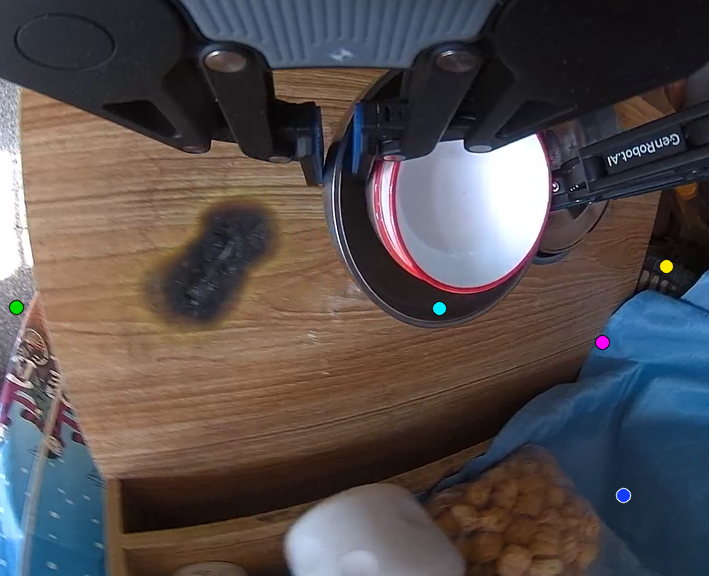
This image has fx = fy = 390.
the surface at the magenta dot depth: 508mm.
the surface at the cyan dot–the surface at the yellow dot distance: 564mm.
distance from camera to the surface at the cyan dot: 163mm.
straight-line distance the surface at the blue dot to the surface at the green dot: 1318mm.
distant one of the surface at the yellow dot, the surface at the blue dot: The surface at the yellow dot.
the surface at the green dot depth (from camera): 760mm.
